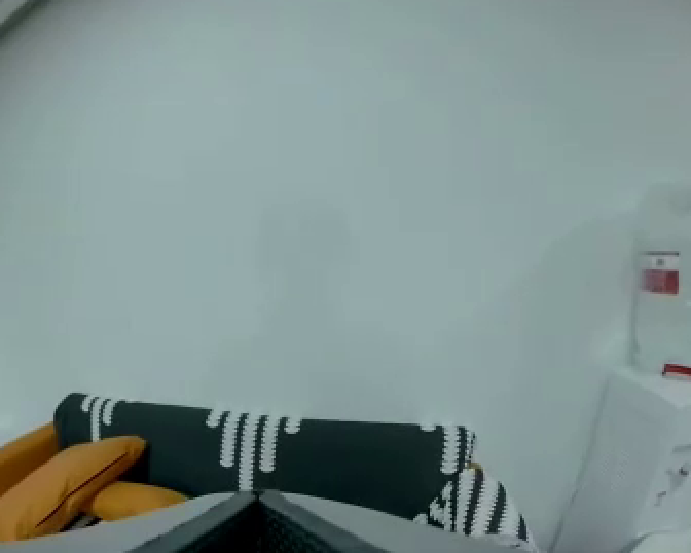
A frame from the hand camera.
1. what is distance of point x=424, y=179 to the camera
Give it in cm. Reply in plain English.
Seen from the camera, point x=424, y=179 lies at a depth of 83.6 centimeters.
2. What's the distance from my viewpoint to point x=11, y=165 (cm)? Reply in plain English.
From where the picture was taken, point x=11, y=165 is about 92.8 centimeters away.
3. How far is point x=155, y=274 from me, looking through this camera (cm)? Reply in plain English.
Point x=155, y=274 has a depth from the camera of 88.0 centimeters.
